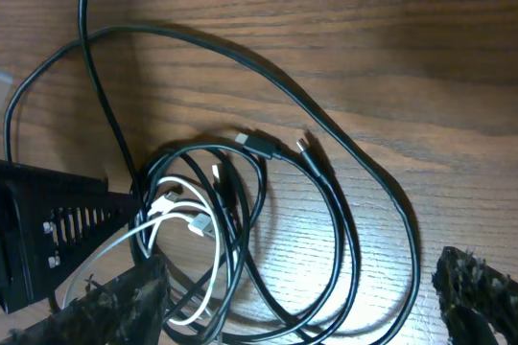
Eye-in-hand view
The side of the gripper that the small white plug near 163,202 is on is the left.
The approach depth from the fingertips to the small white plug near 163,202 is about 13 centimeters.
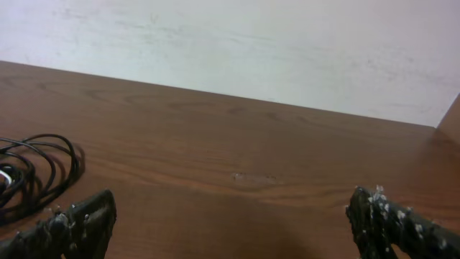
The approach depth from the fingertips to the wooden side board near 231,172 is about 23 centimeters.
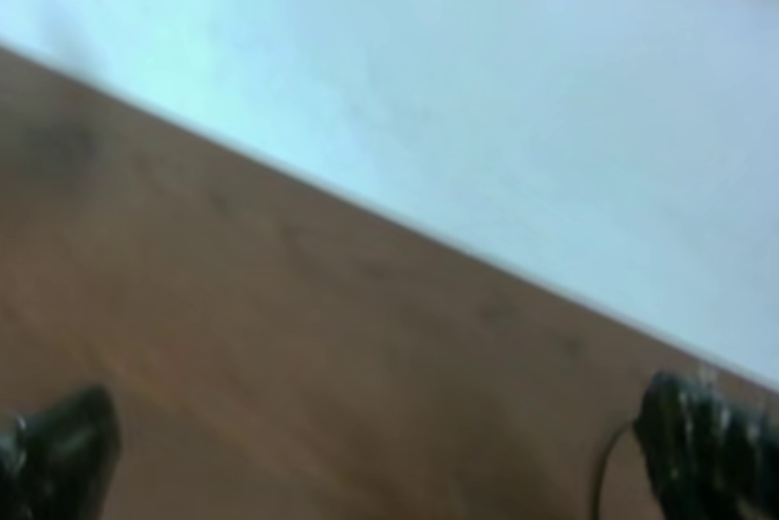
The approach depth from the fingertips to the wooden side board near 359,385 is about 29 centimeters.
